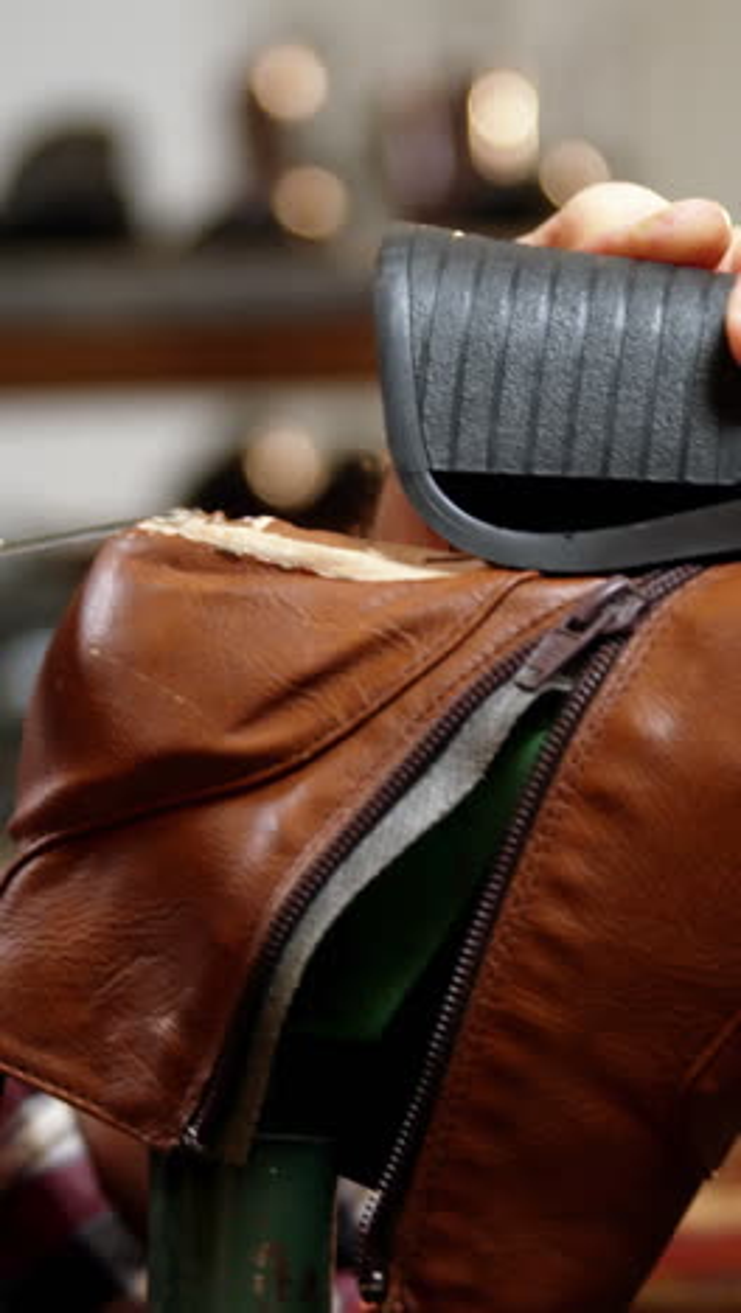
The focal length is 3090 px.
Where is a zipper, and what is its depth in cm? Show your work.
Pixel: (582, 688)
Edges: (363, 1294), (616, 582)
Apparent span = √((616 - 363)² + (1294 - 582)²) = 756 px
True span ≈ 13.9 cm
Distance = focal length · true span / apparent span = 3090 · 13.9 / 756 = 56.8 cm
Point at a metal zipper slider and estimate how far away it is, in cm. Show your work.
Pixel: (582, 629)
Edges: (517, 685), (635, 587)
Apparent span = √((635 - 517)² + (685 - 587)²) = 153 px
True span ≈ 2.8 cm
Distance = focal length · true span / apparent span = 3090 · 2.8 / 153 = 56.5 cm
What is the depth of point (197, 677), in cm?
56.8
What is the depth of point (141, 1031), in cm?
56.5
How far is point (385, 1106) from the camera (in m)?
0.585
